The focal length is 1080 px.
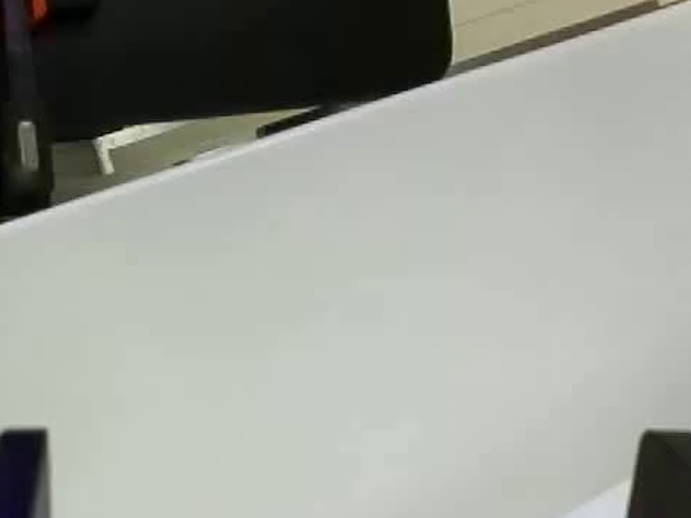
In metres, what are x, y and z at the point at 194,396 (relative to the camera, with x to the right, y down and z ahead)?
(-0.058, 0.053, 0.410)

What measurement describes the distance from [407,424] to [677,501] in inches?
11.63

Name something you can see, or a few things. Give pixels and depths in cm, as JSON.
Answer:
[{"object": "counter", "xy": [214, 377], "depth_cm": 41.3}]

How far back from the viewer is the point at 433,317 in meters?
0.452

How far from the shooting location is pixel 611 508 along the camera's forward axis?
441mm

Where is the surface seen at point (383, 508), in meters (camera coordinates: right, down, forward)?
(0.015, 0.102, 0.443)

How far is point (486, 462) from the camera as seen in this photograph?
46.2 centimetres

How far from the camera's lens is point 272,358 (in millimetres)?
423

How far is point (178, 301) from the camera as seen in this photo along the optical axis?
0.408m

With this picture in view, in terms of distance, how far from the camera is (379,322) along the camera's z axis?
44.2 cm

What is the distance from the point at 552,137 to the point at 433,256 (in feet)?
0.238

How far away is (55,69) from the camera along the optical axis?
0.437 metres

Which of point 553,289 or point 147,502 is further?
point 553,289

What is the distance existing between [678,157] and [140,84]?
23.2 cm

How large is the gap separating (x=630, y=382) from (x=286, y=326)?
0.522 feet

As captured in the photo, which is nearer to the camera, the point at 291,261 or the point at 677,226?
the point at 291,261

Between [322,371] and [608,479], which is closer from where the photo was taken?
[322,371]

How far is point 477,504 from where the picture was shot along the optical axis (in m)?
0.461
